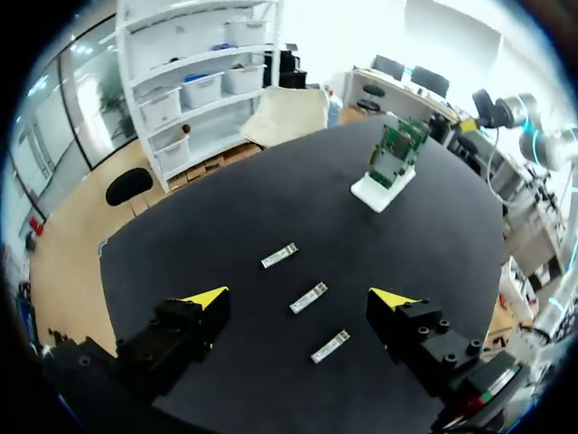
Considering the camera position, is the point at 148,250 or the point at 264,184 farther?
the point at 264,184

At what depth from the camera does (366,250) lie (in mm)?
297

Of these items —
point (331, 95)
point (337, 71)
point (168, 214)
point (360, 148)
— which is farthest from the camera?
point (337, 71)

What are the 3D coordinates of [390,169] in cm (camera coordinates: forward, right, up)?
(31.2, 17.1, 9.5)

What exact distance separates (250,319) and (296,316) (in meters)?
0.061

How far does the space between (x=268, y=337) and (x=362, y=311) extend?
0.134 m

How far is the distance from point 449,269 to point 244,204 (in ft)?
1.379

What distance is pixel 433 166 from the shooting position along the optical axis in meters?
0.495

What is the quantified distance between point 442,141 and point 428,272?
247.3 centimetres

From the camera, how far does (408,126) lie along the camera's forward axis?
30.0 cm

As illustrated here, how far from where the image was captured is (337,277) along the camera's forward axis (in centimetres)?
26.7

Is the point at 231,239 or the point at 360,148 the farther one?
the point at 360,148

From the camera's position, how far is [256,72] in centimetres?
110.9

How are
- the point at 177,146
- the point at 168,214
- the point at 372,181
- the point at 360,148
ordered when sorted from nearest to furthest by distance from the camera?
the point at 168,214 < the point at 372,181 < the point at 360,148 < the point at 177,146

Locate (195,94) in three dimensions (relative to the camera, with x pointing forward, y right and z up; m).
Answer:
(0.954, -0.706, 0.875)

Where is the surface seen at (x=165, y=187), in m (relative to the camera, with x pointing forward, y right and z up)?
(1.273, -1.086, 0.277)

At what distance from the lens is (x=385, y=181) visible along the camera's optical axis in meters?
0.334

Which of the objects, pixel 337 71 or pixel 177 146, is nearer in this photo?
pixel 177 146

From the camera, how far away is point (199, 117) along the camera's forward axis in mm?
1454

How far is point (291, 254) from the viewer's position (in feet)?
0.929

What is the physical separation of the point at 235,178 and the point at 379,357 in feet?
1.339

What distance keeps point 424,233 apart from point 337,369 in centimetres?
30.1

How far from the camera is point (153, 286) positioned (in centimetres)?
22.1
